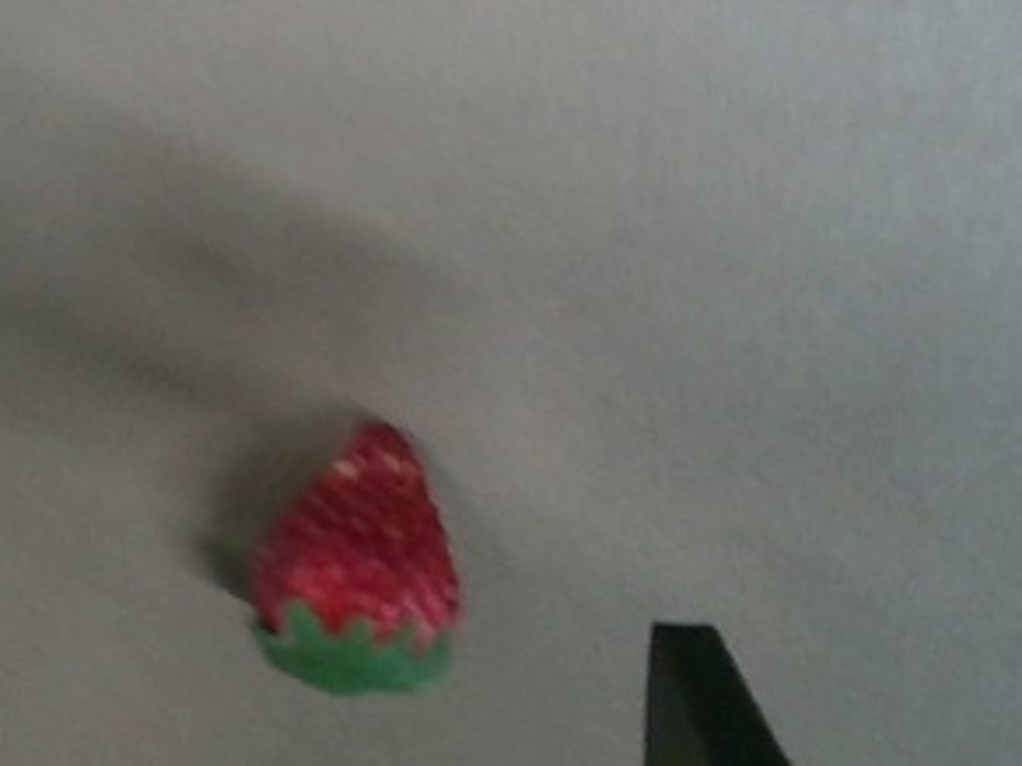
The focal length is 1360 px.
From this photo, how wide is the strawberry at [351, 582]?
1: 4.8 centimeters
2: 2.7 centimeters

2

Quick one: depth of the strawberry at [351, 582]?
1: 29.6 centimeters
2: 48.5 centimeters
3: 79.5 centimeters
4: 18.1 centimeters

4

